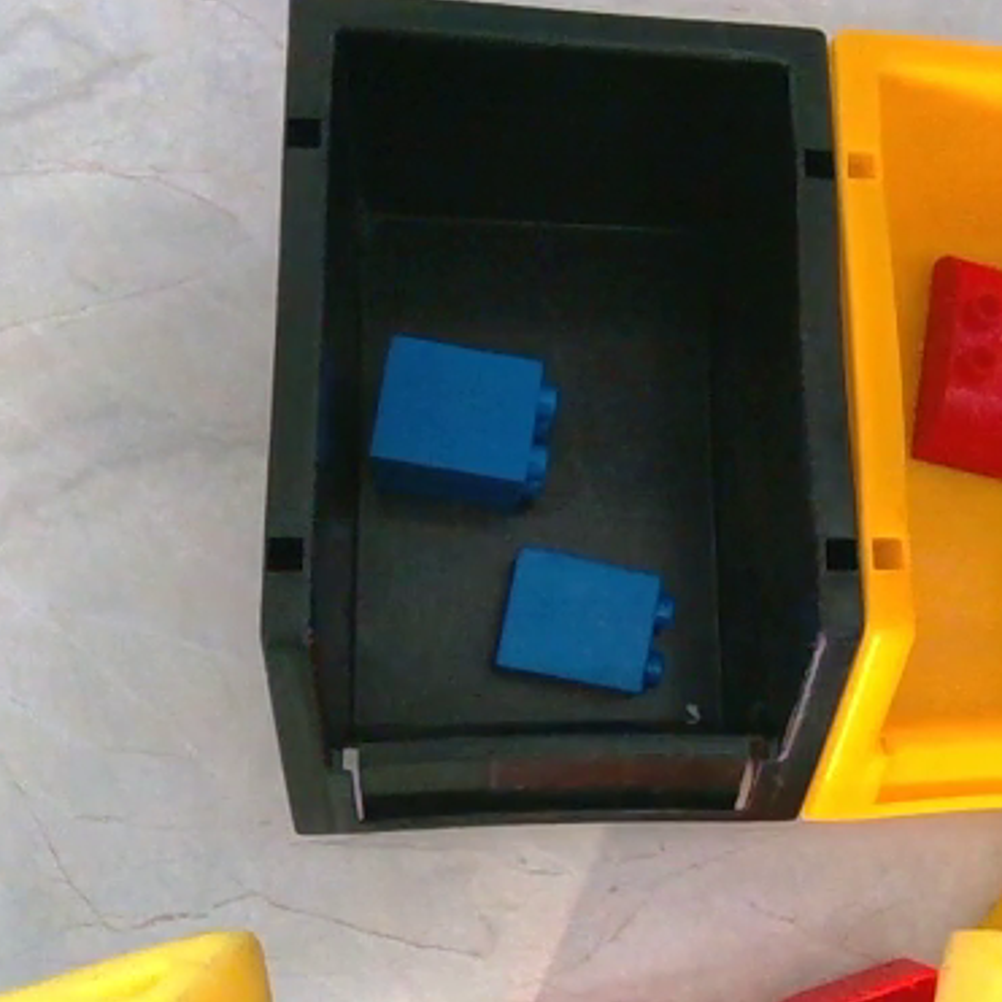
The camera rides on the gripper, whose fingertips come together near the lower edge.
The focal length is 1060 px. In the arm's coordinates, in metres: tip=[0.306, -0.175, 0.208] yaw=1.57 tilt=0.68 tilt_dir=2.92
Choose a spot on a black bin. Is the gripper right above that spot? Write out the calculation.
Black bin: at (301, 479)
Going straight down, the gripper lands at: (468, 876)
Offset right in the image ~ -0.039 m
Offset up in the image ~ 0.080 m
Image right, in the arm's axes = (cos(yaw), sin(yaw)) = (cos(1.57), sin(1.57)) = (0.001, 1.000)
Image up, in the arm's axes = (-sin(yaw), cos(yaw)) = (-1.000, 0.001)
Move = offset right * image right + offset up * image up = -0.039 * (0.001, 1.000) + 0.080 * (-1.000, 0.001) = (-0.080, -0.039) m
Goal = tip + move = (0.306, -0.175) + (-0.080, -0.039) = (0.226, -0.214) m
Length of the move = sqrt((-0.080)**2 + (-0.039)**2) = 0.089 m
Lined up (within 0.02 m)? 0.089 >= 0.02, so no
